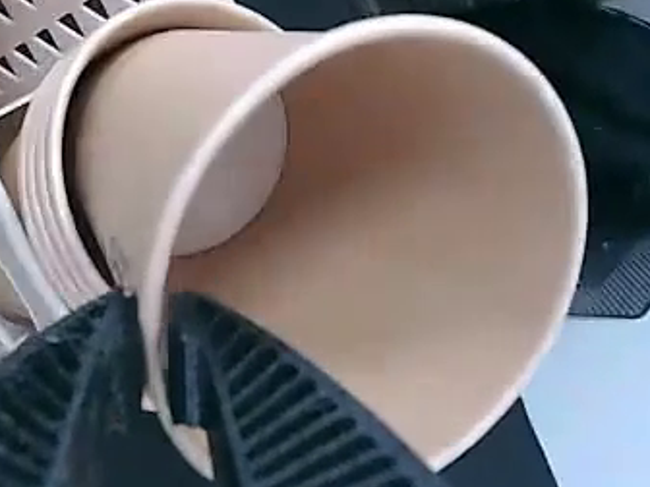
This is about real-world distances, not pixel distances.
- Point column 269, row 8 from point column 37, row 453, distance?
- about 31.5 cm
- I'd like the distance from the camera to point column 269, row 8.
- about 38.4 cm
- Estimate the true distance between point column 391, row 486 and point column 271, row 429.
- about 1.6 cm
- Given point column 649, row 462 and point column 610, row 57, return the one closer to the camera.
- point column 649, row 462
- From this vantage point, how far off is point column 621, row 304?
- about 112.4 cm
